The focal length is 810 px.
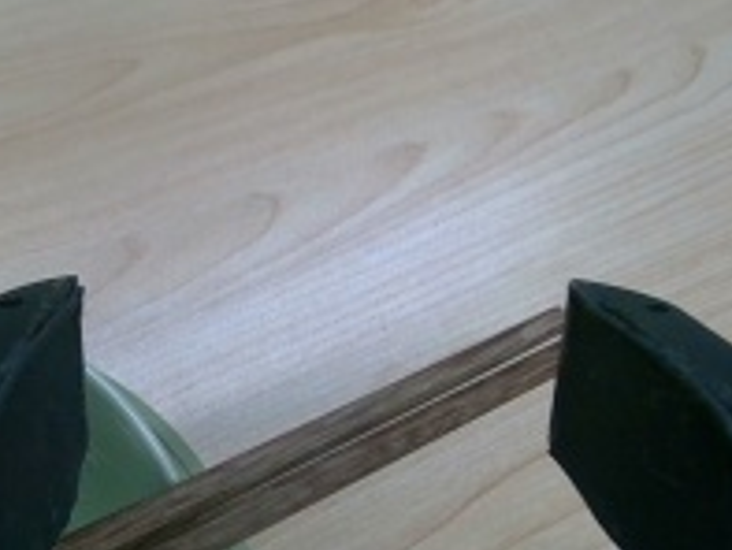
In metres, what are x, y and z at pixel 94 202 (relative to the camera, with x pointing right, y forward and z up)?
(-0.075, 0.216, 0.020)

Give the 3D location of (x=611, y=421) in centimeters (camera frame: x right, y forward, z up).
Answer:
(2.6, 9.3, -1.6)

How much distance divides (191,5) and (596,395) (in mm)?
210

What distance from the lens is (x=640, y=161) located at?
0.27 metres

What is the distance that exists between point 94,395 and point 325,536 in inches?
3.35

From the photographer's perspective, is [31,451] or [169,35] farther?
[169,35]

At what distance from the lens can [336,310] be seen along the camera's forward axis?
217mm

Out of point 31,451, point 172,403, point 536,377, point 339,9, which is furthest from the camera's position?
point 339,9

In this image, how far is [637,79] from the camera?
288mm

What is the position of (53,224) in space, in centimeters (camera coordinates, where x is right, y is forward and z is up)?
(-8.5, 20.9, 1.4)

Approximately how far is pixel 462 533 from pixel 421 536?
0.40 inches

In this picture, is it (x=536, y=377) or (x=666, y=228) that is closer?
(x=536, y=377)

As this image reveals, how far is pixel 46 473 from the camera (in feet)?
0.26

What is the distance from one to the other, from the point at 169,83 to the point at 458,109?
0.09 meters

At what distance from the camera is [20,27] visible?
239mm

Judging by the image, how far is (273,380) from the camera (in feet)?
0.67

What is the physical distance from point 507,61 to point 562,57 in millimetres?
20

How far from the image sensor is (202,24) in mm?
257

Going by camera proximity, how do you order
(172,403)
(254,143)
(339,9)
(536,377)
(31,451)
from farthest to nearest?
(339,9), (254,143), (172,403), (536,377), (31,451)

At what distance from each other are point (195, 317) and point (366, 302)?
0.05 metres

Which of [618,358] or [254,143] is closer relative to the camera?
[618,358]

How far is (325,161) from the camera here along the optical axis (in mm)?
241

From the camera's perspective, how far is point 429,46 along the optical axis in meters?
0.27
